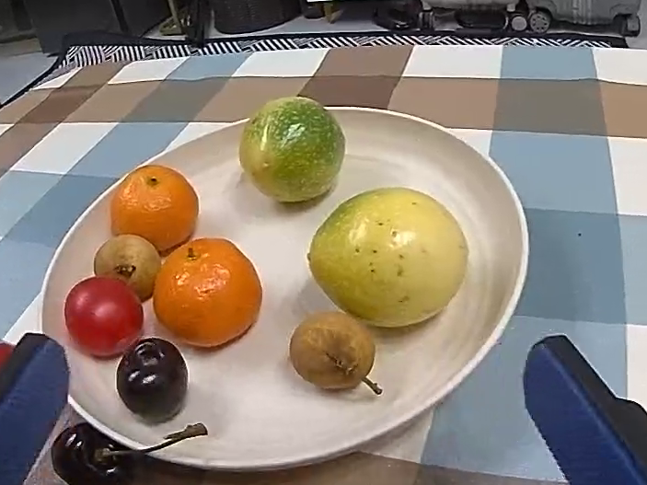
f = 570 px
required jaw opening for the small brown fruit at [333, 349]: 32 millimetres
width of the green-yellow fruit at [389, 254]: 56 millimetres
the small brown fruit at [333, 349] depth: 200 millimetres
